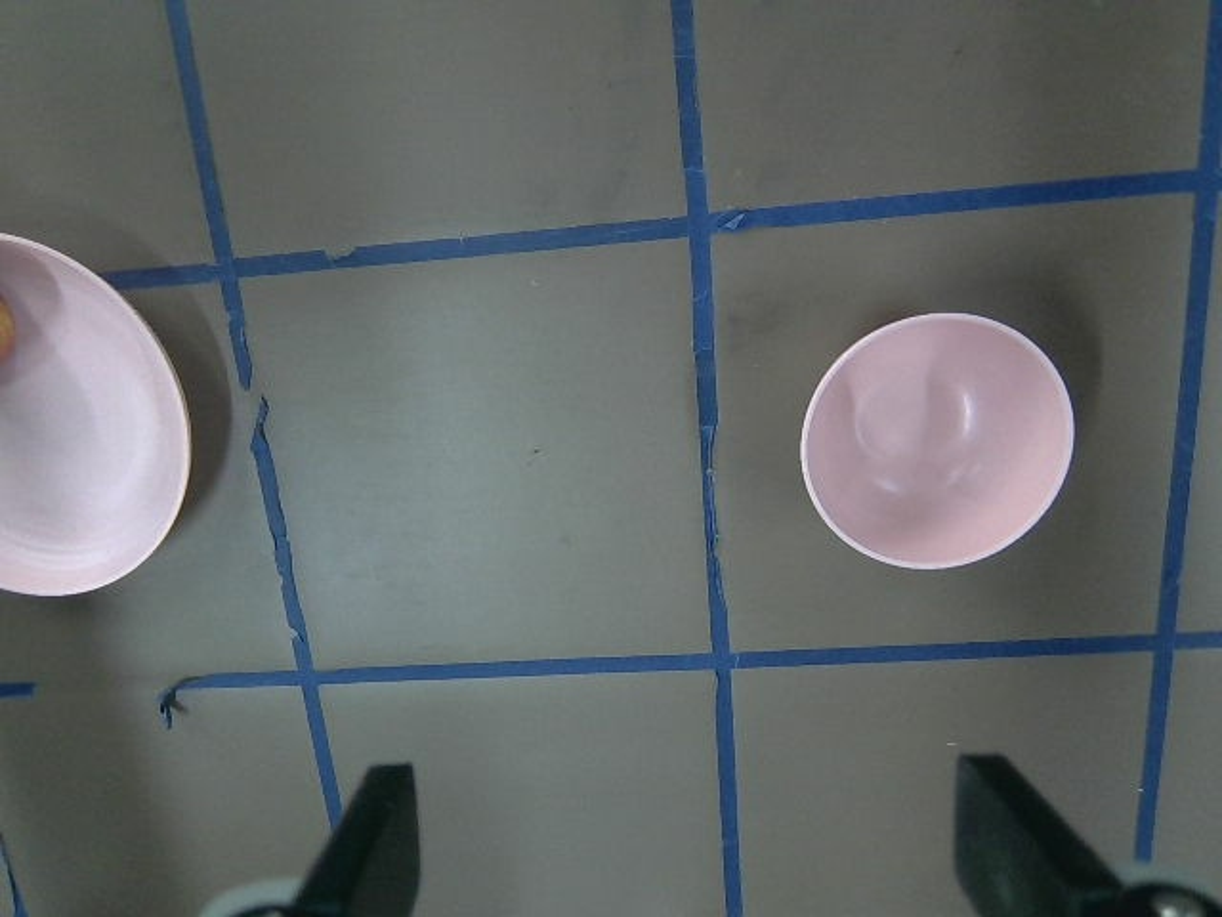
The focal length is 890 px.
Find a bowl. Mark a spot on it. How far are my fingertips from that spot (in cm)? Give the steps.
Where the fingertips would meet: pixel (681, 781), depth ≈ 16.0 cm
Bowl: pixel (934, 440), depth ≈ 44.7 cm
Forward = object depth - fingertip depth = 44.7 - 16.0 = 28.7 cm
Right of the fingertips ≈ 15.0 cm
Down from the fingertips ≈ -6.9 cm
Straight-line distance = √(forward² + right² + down²) = √(28.7² + 15.0² + (-6.9)²) = 33.1 cm
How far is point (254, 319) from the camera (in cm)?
46.2
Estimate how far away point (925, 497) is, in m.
0.45
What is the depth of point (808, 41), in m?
0.40
